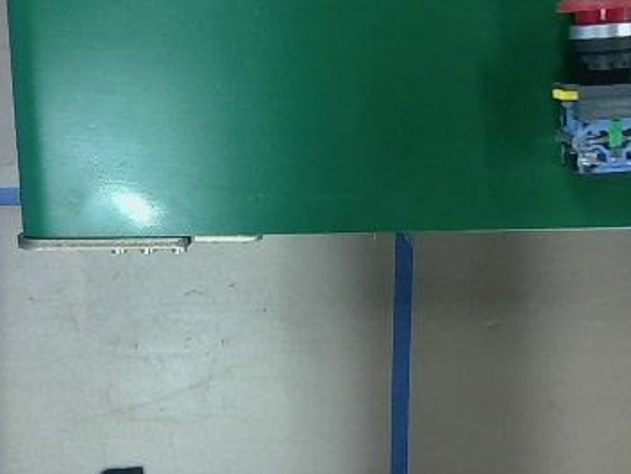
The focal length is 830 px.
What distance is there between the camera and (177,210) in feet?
1.279

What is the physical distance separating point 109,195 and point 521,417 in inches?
10.46

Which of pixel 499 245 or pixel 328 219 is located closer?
pixel 328 219

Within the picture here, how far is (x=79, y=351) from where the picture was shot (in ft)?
1.565

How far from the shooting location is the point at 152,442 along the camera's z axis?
0.488 meters

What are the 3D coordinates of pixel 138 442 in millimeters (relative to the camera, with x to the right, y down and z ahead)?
(-101, 118, 488)

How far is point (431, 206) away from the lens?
389 millimetres

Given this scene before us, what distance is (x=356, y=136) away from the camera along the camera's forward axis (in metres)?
0.383

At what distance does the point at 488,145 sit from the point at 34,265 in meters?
0.257

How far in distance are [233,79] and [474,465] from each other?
0.268 metres

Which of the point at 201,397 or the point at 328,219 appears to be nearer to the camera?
the point at 328,219

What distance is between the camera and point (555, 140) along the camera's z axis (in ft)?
1.253

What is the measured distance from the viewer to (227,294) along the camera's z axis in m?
0.470

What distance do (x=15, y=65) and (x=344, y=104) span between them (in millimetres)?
151

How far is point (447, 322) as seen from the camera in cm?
47.3

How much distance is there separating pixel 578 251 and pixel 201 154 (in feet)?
0.725

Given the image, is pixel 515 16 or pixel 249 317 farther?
pixel 249 317

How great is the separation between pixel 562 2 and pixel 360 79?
0.322ft

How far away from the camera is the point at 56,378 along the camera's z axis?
48.0 cm

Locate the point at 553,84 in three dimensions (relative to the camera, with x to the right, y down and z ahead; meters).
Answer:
(0.110, -0.070, 0.376)

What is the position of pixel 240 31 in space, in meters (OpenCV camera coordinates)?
(-0.034, -0.094, 0.374)
